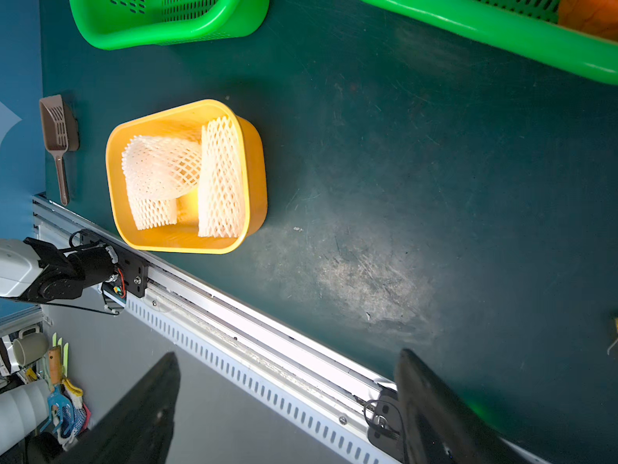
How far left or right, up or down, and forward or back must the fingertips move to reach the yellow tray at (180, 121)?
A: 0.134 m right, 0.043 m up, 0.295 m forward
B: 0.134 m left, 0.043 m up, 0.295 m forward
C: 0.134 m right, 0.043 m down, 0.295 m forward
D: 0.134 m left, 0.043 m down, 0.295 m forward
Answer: B
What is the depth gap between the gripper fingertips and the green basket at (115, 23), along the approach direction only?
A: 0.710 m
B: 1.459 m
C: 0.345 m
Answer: C
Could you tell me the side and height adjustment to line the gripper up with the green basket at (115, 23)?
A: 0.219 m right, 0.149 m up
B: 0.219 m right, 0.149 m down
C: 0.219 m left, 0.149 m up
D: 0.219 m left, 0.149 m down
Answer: C
